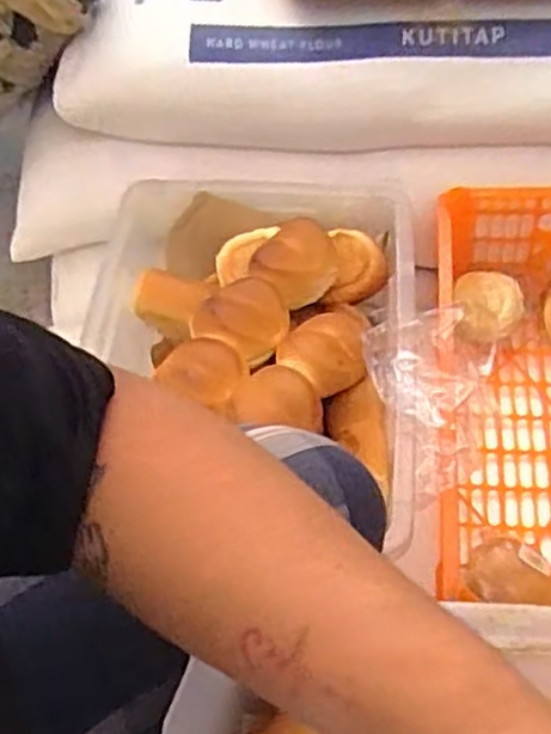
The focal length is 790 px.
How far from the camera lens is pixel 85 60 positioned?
80.3cm

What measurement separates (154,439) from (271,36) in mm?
631

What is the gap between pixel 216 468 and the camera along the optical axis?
0.900ft

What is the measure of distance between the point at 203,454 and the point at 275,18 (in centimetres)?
64.7

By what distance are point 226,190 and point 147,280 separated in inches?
5.02

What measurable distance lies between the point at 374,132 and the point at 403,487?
39.6 cm

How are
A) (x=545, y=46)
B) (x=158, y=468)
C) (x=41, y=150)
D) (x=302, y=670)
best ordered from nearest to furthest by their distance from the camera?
1. (x=302, y=670)
2. (x=158, y=468)
3. (x=545, y=46)
4. (x=41, y=150)

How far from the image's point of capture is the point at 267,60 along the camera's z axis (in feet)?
2.64

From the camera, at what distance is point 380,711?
0.23 meters

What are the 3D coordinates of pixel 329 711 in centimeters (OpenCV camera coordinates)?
(1.7, 10.8, 23.6)

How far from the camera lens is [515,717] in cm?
21.0

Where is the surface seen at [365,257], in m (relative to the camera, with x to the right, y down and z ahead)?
(0.090, -0.105, 0.794)

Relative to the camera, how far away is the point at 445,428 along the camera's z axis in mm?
609

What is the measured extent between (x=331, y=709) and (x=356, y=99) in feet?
2.21

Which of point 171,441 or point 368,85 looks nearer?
point 171,441

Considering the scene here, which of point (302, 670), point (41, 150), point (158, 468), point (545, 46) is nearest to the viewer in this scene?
point (302, 670)

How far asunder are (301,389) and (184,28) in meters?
0.39

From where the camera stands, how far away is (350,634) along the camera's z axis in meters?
0.24

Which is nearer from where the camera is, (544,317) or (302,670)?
(302,670)

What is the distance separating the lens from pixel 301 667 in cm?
23.8

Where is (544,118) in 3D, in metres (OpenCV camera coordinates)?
(0.271, -0.245, 0.813)

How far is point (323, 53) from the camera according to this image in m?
0.81

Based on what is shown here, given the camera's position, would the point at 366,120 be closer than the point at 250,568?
No
